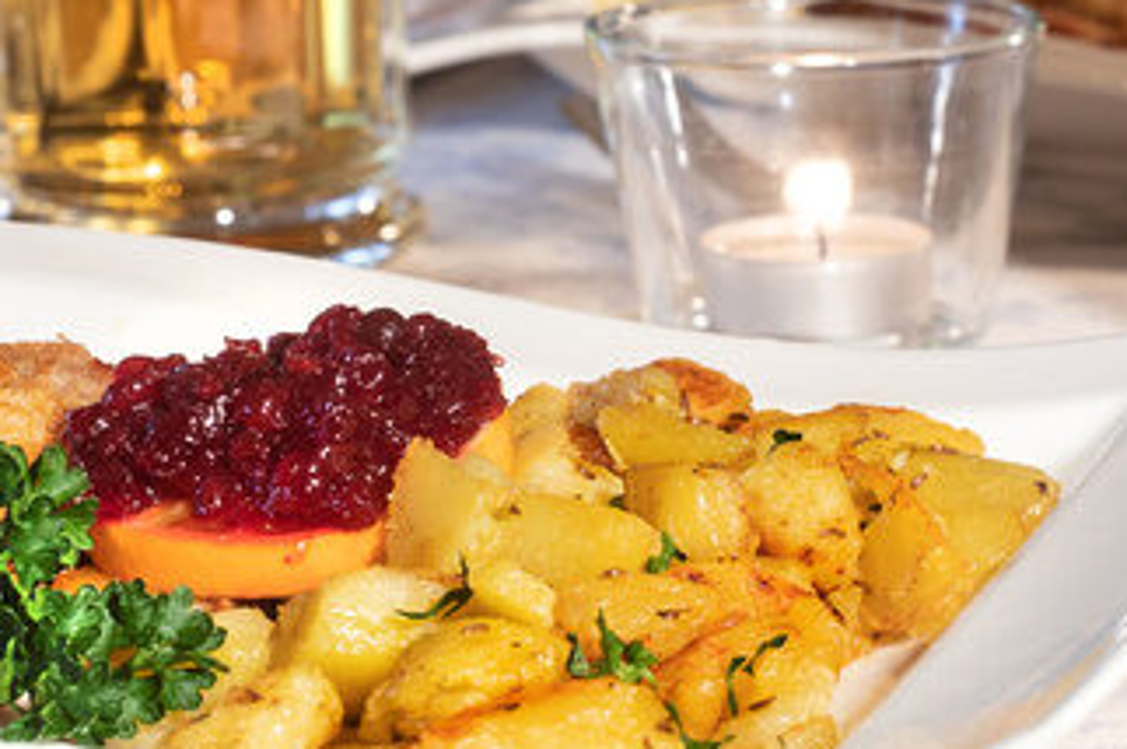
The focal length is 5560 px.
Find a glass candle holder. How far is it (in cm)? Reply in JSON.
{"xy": [817, 155], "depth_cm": 99.0}
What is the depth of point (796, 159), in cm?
99.0
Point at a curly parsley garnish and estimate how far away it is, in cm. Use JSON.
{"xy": [33, 621], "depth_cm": 76.5}
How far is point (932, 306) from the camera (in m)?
0.995
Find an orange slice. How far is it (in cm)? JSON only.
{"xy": [250, 554], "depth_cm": 80.8}
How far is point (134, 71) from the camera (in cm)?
107.0
